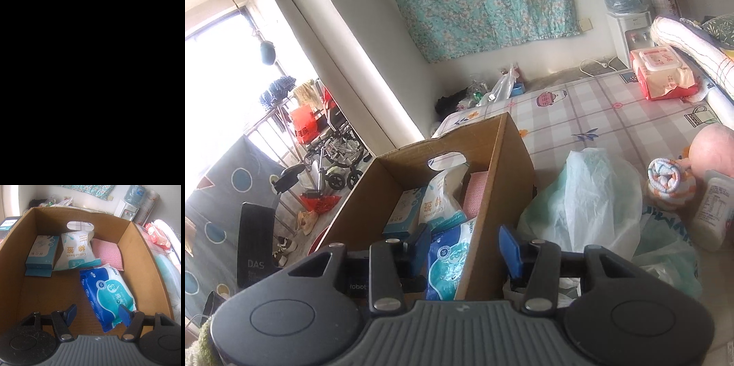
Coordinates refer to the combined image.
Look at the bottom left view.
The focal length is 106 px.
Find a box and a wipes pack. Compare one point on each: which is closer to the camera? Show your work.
Box: at (8, 264), depth ≈ 13.4 cm
Wipes pack: at (106, 295), depth ≈ 20.0 cm
Comparison: 13.4 < 20.0
Closer to the camera: box
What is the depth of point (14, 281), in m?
0.16
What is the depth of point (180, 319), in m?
0.20
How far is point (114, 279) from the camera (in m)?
0.22
